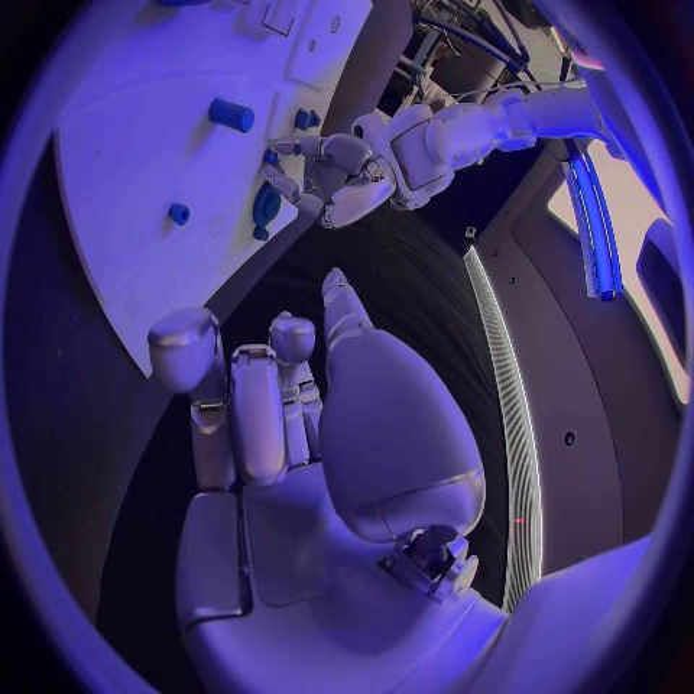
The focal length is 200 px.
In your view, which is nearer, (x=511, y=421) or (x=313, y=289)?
(x=313, y=289)

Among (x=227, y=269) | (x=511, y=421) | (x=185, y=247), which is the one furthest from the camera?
(x=511, y=421)

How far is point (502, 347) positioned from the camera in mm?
1655

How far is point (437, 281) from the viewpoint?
166.5cm

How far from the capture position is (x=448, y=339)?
1326 millimetres

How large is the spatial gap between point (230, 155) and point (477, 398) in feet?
5.32

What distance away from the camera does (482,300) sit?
2156 mm

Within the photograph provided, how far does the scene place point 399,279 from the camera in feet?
4.30

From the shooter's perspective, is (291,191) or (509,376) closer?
(291,191)

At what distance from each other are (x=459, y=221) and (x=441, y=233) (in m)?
0.32

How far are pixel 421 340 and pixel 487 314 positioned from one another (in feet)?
5.27

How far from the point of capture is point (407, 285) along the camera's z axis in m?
1.32

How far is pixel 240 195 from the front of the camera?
19.9 cm

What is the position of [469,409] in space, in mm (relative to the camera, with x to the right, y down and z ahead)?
(839, 333, 1099)

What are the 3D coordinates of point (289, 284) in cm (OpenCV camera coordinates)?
(-23.2, -22.5, 83.6)

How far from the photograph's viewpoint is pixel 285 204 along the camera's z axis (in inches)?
12.84

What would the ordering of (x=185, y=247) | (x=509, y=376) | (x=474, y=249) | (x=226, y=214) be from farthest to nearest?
(x=474, y=249) > (x=509, y=376) > (x=226, y=214) > (x=185, y=247)

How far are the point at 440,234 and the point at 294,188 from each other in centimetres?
302.4

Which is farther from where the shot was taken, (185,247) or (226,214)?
(226,214)

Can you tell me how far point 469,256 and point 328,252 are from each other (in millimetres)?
2740

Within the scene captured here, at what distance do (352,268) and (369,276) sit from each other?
119mm

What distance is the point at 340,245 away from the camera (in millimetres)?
1149

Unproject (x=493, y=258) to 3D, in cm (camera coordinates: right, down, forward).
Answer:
(215.3, -100.8, 215.5)
